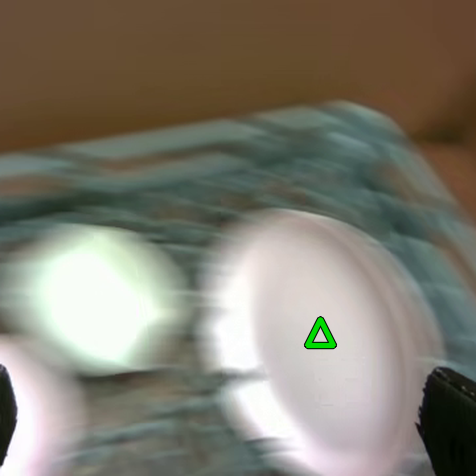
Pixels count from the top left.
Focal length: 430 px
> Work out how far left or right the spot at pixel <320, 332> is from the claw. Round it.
Right 8 cm
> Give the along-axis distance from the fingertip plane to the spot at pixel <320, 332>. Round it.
19 cm
